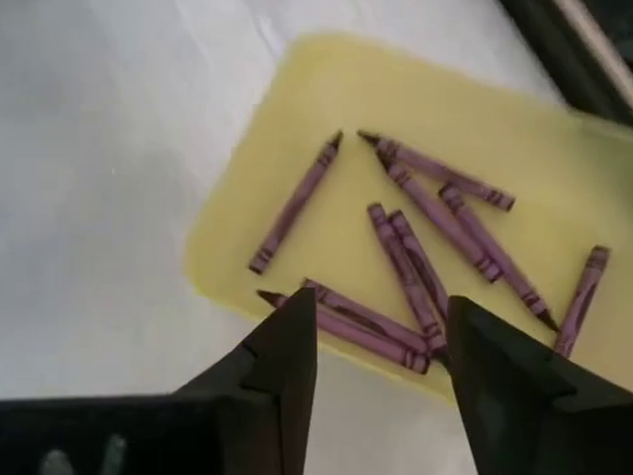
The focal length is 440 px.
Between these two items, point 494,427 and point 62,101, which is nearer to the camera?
point 494,427

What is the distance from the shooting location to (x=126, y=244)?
0.26 metres

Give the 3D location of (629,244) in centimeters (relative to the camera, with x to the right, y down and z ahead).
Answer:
(16.7, 0.4, 22.1)

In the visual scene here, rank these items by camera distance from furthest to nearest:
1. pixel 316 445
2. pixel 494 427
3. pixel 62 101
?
pixel 62 101, pixel 316 445, pixel 494 427

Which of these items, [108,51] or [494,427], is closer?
[494,427]

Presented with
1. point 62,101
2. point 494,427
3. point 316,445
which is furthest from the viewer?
point 62,101

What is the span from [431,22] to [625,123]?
13.6cm

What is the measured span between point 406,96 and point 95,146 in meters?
0.20

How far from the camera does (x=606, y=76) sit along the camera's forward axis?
0.24 m

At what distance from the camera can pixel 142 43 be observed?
31.2 cm

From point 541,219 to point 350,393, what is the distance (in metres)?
0.14

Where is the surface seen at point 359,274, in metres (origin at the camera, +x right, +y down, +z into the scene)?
(0.024, 0.020, 0.237)

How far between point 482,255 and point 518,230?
0.101 ft

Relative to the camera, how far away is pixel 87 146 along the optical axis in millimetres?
285

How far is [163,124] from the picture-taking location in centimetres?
28.7

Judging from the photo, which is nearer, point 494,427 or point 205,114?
point 494,427

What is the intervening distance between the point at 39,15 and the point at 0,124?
9.1 cm

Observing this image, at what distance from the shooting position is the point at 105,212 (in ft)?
0.88

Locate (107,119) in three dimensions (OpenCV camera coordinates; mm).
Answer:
(-136, -77, 292)

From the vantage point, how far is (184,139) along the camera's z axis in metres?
0.28

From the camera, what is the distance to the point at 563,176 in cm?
23.7

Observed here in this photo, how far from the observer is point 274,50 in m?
0.29

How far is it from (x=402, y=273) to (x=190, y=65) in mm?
200
